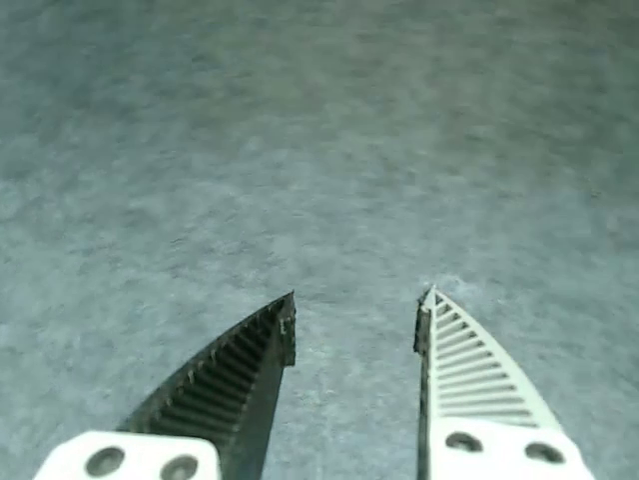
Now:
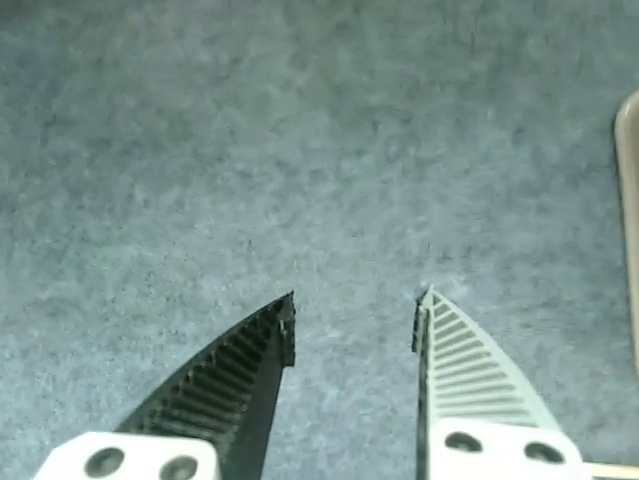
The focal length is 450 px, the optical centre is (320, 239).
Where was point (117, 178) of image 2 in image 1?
[231, 126]
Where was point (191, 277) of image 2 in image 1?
[268, 230]
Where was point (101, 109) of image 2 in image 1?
[238, 64]
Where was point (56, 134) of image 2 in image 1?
[189, 72]
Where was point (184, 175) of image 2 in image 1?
[291, 142]
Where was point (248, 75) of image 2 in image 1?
[375, 77]
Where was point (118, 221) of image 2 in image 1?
[219, 163]
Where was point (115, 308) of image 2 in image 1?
[189, 237]
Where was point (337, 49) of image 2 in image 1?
[458, 80]
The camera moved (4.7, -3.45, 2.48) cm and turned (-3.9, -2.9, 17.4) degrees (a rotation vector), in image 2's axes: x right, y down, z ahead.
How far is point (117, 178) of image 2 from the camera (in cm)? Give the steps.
Same point in image 1: (231, 126)
Lens distortion: small
With the camera's turn undone = (231, 126) rotated by (3.9, 2.9, -17.4) degrees = (218, 124)
Shift in x = 218 − 117 = 101 px
Pixels from centre = 218 − 320 = -102 px
Depth = (focal length × move right − pixels from centre × move ahead) ÷ shift = (450 × 4.7 − (-102) × 2.48) ÷ 101 = (2115 − (-252.96)) ÷ 101 = 2367.96 ÷ 101 = 23.4 cm
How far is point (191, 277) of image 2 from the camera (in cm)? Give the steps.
Same point in image 1: (268, 230)
Lens distortion: small
With the camera's turn undone = (268, 230) rotated by (3.9, 2.9, -17.4) degrees = (286, 212)
Shift in x = 286 − 191 = 95 px
Pixels from centre = 286 − 320 = -34 px
Depth = (focal length × move right − pixels from centre × move ahead) ÷ shift = (450 × 4.7 − (-34) × 2.48) ÷ 95 = (2115 − (-84.32)) ÷ 95 = 2199.32 ÷ 95 = 23.2 cm
